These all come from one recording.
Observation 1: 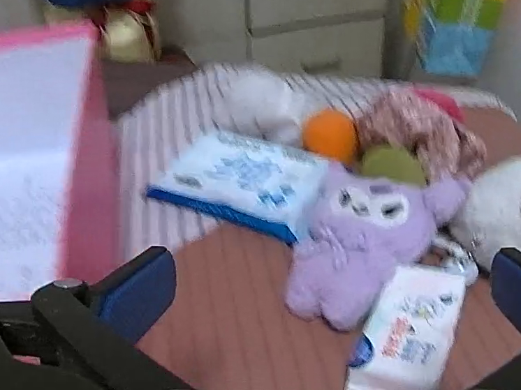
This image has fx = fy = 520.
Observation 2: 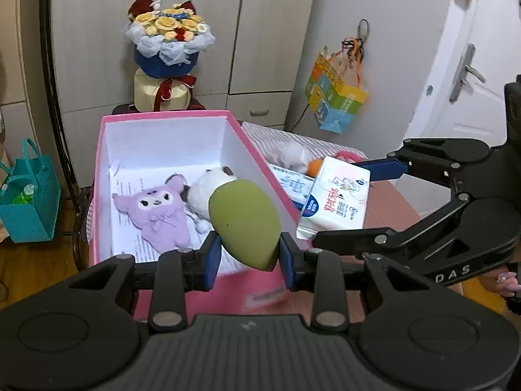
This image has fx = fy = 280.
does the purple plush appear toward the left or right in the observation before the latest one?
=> Right
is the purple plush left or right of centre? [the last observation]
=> Left
